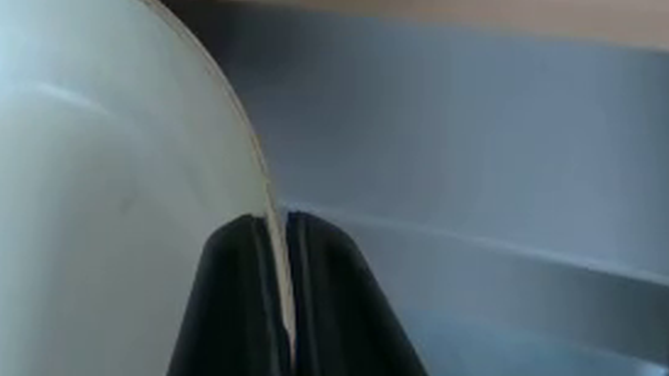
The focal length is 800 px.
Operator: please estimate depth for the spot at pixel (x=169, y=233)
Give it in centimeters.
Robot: 14 cm
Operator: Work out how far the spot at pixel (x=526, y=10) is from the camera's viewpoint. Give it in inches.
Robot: 6 in
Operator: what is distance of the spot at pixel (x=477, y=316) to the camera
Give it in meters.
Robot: 0.79 m
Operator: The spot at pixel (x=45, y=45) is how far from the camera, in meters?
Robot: 0.14 m
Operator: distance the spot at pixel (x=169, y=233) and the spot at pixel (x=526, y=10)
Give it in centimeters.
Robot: 8 cm
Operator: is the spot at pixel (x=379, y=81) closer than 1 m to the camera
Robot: Yes
